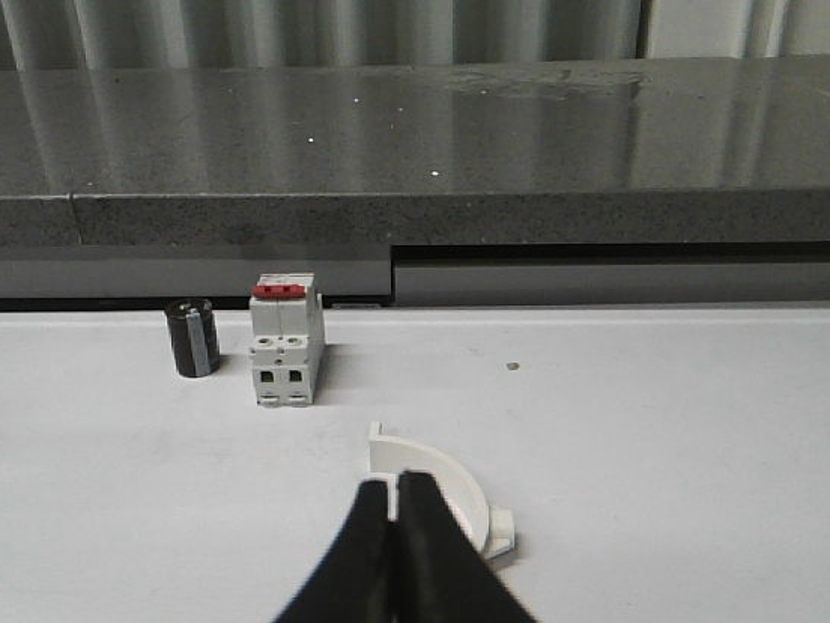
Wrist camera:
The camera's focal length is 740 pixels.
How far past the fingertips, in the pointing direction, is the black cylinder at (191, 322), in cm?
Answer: 35cm
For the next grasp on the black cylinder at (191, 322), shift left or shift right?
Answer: Left
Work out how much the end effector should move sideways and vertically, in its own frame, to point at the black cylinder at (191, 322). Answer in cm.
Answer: Left 14cm; down 9cm
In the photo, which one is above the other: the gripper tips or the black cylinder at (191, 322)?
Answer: The black cylinder at (191, 322)
